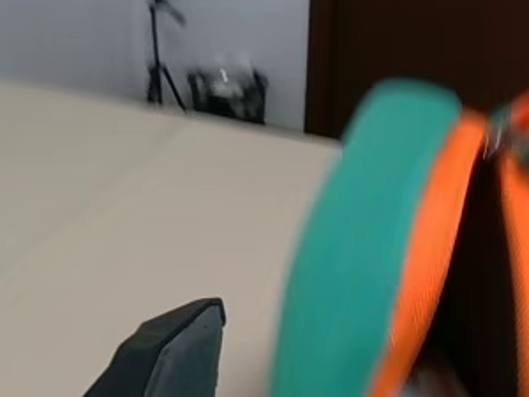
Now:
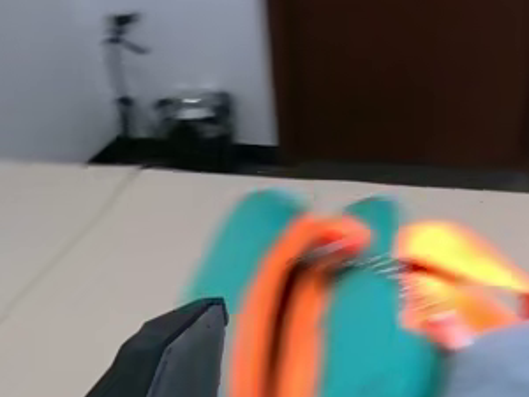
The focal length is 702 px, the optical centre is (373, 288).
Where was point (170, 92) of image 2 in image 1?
[204, 66]
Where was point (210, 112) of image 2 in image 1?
[242, 91]
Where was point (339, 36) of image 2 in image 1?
[384, 29]
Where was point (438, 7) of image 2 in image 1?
[487, 13]
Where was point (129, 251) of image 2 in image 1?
[172, 196]
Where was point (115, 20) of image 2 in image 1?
out of view
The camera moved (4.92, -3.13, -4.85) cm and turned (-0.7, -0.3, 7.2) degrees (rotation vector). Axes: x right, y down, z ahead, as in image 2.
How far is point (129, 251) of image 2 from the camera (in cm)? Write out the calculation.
Match in image 1: (172, 196)
Lens distortion: small
Without the rotation = (172, 196) rotated by (0.7, 0.3, -7.2) degrees = (165, 213)
Parallax in y = 213 - 251 = -38 px
Pixels from centre = 213 - 288 = -75 px
Depth = (focal length * move down - pixels from centre * move ahead) / parallax = (702 * (-3.13) - (-75) * (-4.85)) / (-38) = (-2197.26 - 363.75) / (-38) = -2561.01 / (-38) = 67.4 cm
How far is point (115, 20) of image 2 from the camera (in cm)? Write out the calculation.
Match in image 1: out of view, so can't triangulate
Depth ~ 231.8 cm
